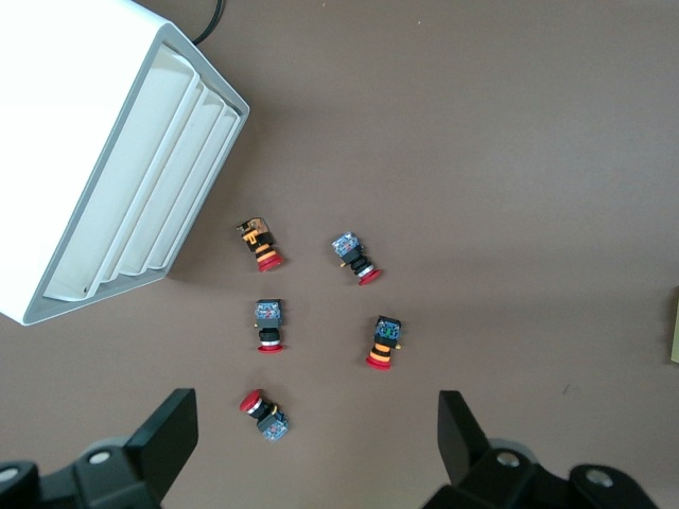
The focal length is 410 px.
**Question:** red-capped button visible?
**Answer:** yes

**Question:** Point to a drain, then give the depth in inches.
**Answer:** I'd need a view that shows the drain, and this one doesn't.

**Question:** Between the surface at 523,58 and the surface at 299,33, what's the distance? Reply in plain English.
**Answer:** approx 12.8 inches

